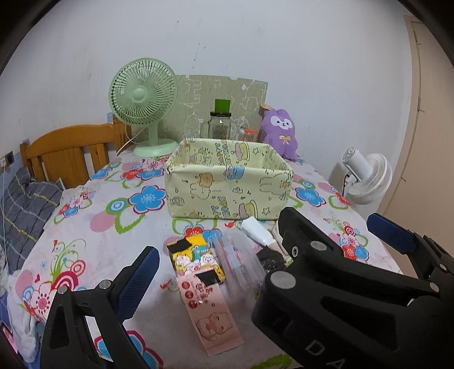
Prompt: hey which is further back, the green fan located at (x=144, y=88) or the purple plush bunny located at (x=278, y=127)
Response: purple plush bunny

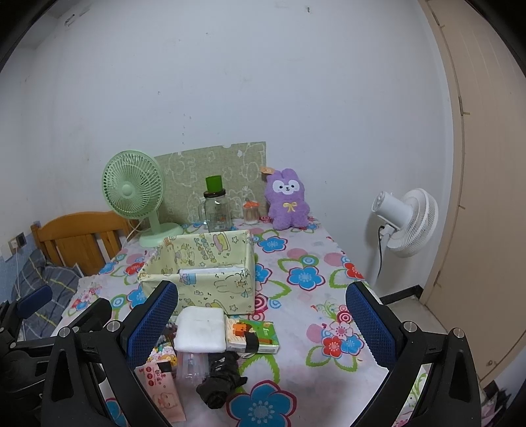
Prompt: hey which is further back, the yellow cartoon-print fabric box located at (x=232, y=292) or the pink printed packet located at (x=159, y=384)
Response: yellow cartoon-print fabric box

